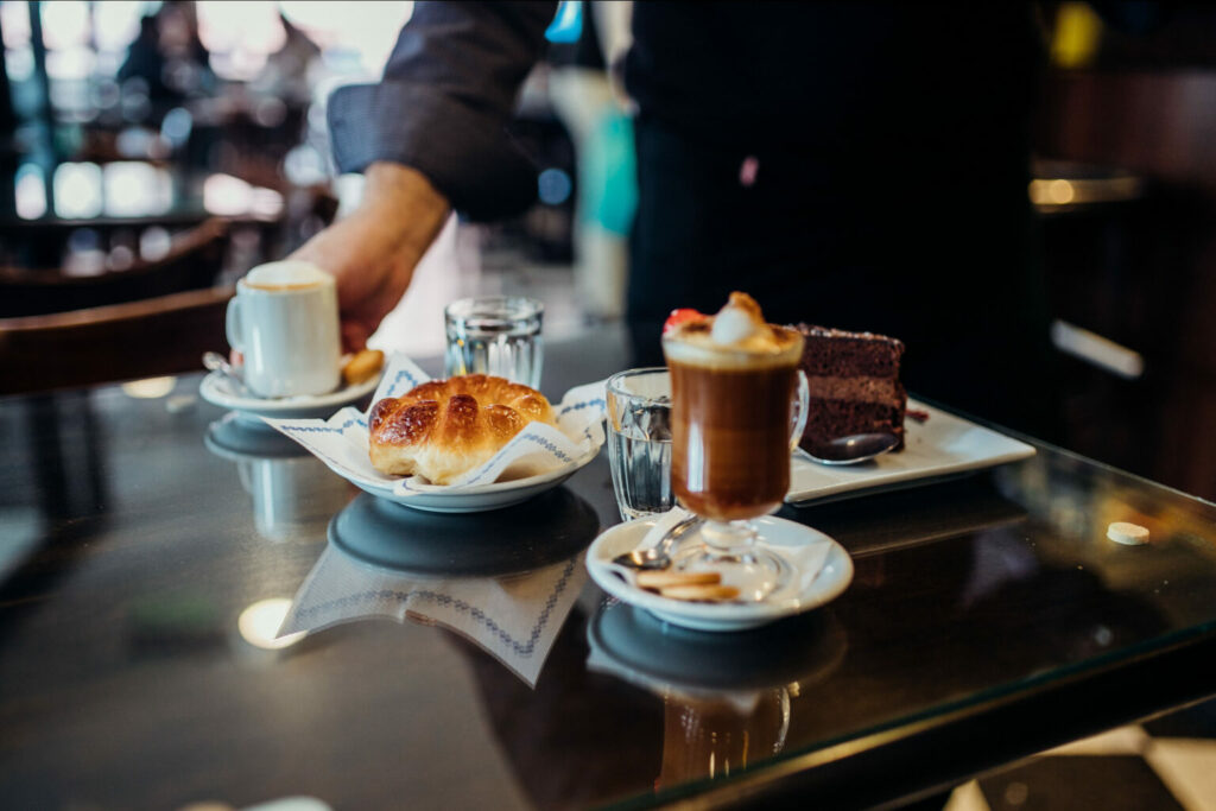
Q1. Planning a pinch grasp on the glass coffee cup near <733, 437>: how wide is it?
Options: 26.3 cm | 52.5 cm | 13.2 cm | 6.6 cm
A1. 6.6 cm

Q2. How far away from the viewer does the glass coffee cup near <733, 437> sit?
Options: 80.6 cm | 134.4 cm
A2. 80.6 cm

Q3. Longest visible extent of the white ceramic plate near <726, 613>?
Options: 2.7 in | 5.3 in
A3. 5.3 in

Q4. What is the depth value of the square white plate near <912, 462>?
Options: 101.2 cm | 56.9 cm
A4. 101.2 cm

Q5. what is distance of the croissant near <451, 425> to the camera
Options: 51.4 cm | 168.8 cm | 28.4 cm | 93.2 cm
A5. 93.2 cm

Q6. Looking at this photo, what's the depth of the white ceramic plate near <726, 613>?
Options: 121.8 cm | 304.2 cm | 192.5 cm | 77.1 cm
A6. 77.1 cm

